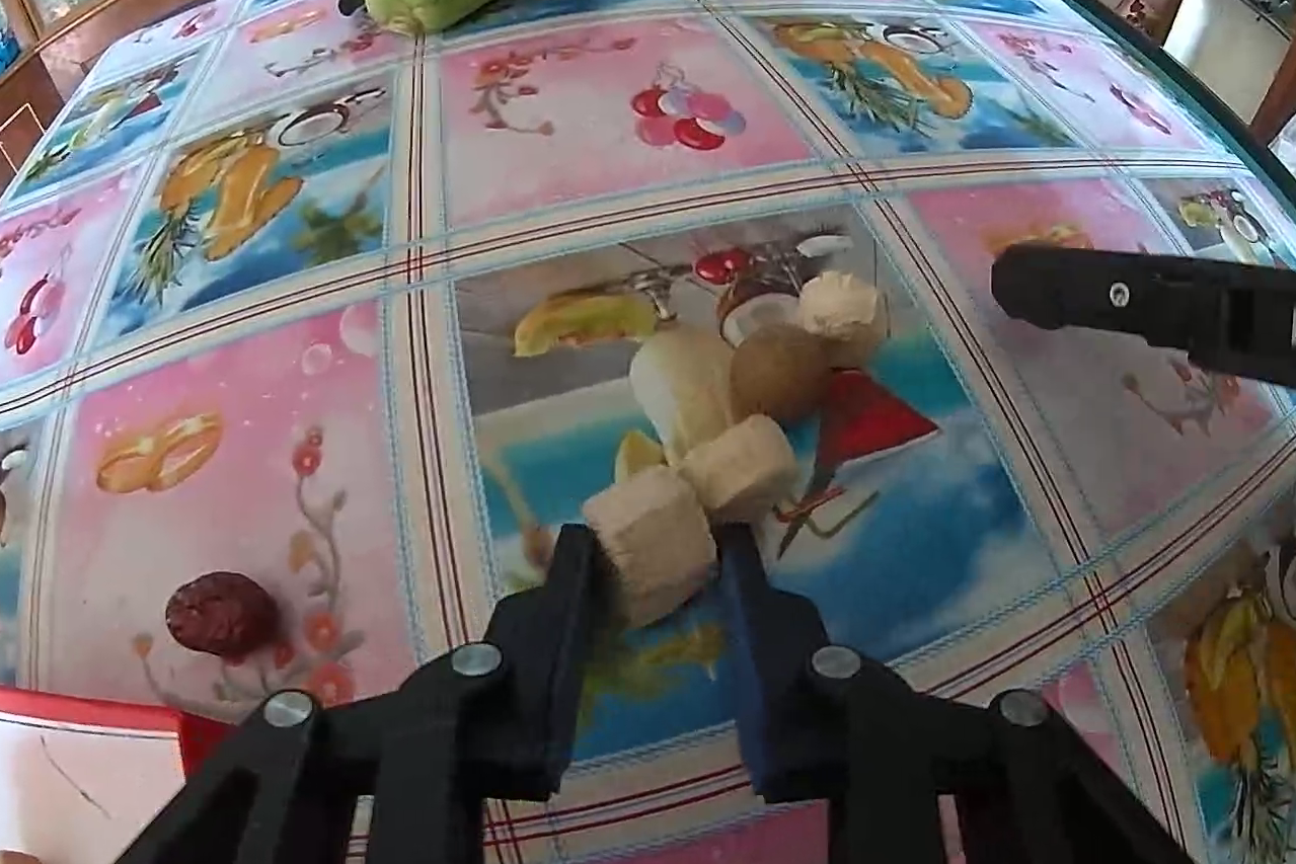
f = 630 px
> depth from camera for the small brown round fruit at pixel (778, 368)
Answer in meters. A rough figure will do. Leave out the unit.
0.13
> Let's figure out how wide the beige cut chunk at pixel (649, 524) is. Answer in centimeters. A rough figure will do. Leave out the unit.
2
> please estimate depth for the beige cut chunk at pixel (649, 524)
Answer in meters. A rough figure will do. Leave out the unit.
0.11
